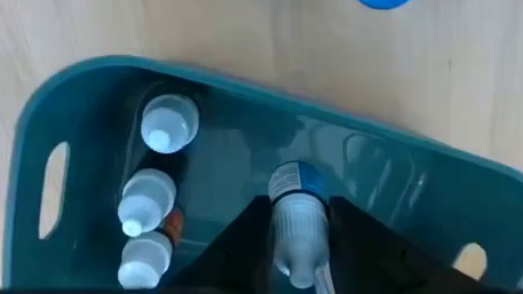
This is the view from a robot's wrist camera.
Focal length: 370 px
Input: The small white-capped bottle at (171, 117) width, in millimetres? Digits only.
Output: 18
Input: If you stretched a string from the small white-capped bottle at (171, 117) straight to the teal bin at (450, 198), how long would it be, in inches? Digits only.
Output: 4.5
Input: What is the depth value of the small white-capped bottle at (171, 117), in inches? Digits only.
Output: 4.4
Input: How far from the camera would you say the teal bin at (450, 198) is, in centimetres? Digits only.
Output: 15.0
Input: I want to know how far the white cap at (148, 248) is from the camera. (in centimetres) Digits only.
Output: 13.3
